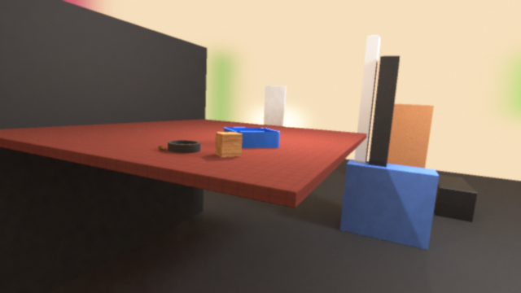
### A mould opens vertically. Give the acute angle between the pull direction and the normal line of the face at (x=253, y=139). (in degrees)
Around 90°

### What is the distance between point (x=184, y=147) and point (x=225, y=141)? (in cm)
Around 12.1 centimetres

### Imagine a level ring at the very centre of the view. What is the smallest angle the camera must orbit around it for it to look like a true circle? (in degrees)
Around 81°

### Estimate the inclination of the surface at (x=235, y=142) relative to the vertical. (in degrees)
Around 0°

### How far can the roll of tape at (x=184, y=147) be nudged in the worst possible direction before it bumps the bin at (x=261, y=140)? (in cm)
Around 12.2 centimetres

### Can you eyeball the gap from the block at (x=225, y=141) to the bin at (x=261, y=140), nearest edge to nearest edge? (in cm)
Around 9.7 centimetres

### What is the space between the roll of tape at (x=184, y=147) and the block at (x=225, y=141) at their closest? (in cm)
Around 5.4 centimetres

